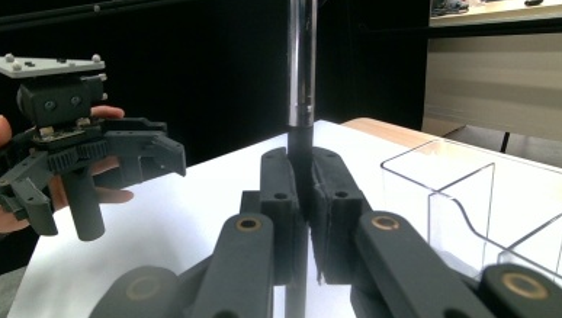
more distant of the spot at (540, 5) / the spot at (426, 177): the spot at (540, 5)
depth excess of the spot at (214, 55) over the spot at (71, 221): 76.2 centimetres
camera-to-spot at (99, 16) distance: 98.5 centimetres
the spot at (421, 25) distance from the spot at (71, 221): 122.6 centimetres
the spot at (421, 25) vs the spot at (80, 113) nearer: the spot at (80, 113)
